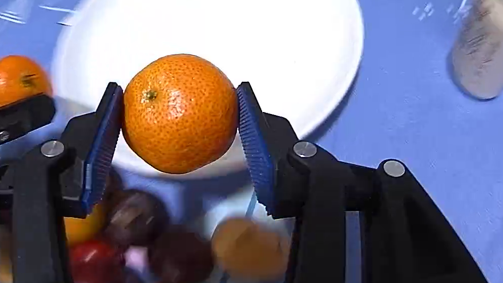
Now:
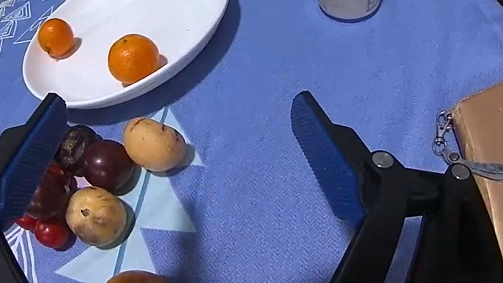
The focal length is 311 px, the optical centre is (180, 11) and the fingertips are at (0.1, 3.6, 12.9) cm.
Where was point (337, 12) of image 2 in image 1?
[471, 87]
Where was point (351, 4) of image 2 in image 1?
[489, 86]
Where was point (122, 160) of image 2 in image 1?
[202, 259]
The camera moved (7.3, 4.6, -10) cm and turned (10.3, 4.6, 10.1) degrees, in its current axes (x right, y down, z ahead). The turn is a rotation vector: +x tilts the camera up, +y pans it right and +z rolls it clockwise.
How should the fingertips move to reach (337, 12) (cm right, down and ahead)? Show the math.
Match in image 1: (471, 87)
Lens distortion: too large to triangulate
Depth ≈ 25.8 cm
Right of the camera ≈ 14.3 cm
Down from the camera ≈ 0.1 cm
From the fingertips = (right, down, depth) - fingertips = (14.3, 0.1, 25.8) - (0.1, 3.6, 12.9) = (14.2, -3.5, 12.9) cm
Between the fingers? no
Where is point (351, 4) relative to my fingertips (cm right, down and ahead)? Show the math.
Match in image 1: (489, 86)
Lens distortion: too large to triangulate
Depth ≈ 24.5 cm
Right of the camera ≈ 15.1 cm
Down from the camera ≈ -0.6 cm
From the fingertips = (right, down, depth) - fingertips = (15.1, -0.6, 24.5) - (0.1, 3.6, 12.9) = (15.0, -4.2, 11.6) cm
Between the fingers? no
